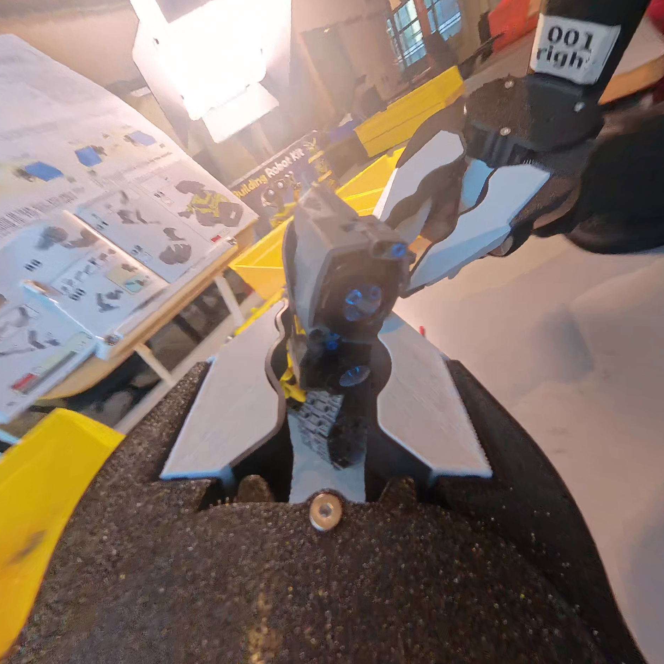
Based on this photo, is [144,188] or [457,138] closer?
[457,138]

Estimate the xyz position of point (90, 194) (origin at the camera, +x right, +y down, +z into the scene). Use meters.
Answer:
(-0.281, -0.160, 0.334)

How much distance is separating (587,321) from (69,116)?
61.6cm

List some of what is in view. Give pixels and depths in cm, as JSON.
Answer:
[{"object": "bright light panel", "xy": [208, 55], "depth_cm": 53.8}, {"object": "dark box", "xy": [289, 169], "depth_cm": 67.1}]

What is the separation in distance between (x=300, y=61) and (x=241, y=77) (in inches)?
5.58

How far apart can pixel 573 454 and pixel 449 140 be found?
0.681 ft

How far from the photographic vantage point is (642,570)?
5.13 inches

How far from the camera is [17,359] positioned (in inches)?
9.94

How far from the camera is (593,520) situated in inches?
5.88

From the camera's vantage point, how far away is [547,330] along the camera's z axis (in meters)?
0.245

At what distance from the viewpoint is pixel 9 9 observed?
7.354ft

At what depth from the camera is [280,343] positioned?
0.338 ft

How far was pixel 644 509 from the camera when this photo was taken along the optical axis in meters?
0.144

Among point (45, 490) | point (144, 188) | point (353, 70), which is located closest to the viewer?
point (144, 188)

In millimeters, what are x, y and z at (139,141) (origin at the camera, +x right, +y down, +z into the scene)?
(-264, -261, 392)

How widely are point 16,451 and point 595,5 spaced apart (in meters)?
0.666

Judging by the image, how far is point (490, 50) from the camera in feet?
7.989
